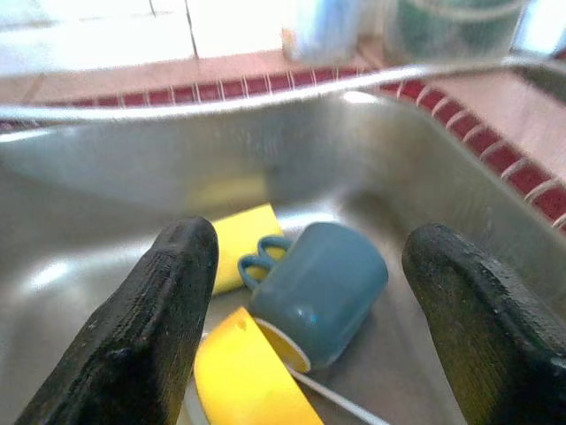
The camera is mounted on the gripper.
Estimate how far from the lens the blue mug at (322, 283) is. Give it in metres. 0.240 metres
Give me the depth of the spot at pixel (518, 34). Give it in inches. 11.9 inches
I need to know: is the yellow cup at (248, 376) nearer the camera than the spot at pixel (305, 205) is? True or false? true
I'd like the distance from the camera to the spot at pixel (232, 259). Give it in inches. 12.2 inches
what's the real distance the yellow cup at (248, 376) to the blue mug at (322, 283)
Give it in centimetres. 8.3 centimetres
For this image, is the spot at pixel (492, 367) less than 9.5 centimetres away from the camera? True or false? true
